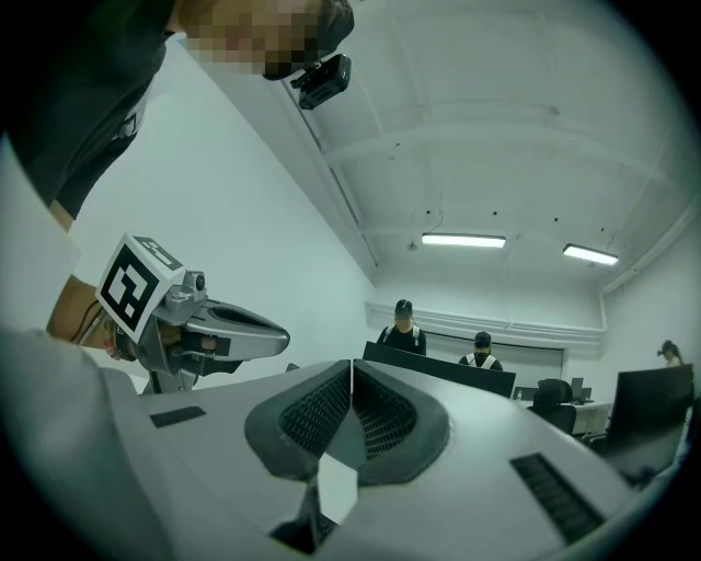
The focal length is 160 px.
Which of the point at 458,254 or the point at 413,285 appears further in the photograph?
the point at 413,285

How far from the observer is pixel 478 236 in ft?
6.261

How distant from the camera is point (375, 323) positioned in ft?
12.101

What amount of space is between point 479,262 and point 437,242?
1.474 meters

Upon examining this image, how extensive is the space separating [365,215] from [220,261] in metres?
2.654

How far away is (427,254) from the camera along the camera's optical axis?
3364mm

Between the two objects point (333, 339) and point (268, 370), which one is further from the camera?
point (333, 339)

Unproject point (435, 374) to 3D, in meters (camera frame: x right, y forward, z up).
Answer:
(0.315, 0.541, -0.362)

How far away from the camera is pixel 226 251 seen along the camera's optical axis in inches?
41.71

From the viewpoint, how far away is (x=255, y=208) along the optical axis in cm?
124.1

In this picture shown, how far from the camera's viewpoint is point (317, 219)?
1959 millimetres

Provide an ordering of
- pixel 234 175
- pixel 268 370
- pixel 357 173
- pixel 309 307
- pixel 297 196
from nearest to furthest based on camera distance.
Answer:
pixel 234 175 → pixel 268 370 → pixel 297 196 → pixel 309 307 → pixel 357 173

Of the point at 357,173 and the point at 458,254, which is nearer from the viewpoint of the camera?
the point at 357,173

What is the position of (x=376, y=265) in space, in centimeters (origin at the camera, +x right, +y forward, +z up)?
(59.8, 415.5, 34.8)

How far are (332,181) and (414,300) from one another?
9.048 feet

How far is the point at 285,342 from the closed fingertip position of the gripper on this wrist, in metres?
0.091

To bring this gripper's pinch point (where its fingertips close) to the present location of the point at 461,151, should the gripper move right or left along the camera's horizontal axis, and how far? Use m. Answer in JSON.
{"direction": "right", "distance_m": 1.360}

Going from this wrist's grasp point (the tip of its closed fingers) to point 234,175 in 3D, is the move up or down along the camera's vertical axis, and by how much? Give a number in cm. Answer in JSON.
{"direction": "up", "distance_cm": 88.4}

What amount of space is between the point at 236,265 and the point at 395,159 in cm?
233.1

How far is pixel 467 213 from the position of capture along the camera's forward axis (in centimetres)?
222.8

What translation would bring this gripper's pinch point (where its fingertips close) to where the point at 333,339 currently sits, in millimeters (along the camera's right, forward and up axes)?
(-284, 2296, -852)

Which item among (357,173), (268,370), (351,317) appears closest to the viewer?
(268,370)

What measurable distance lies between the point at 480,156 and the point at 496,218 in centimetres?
106.4

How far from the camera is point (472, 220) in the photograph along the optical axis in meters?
2.285

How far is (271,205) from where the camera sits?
4.505 feet

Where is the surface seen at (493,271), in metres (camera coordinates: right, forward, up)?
(2.889, 2.786, 0.168)

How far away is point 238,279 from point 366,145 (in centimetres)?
209.9
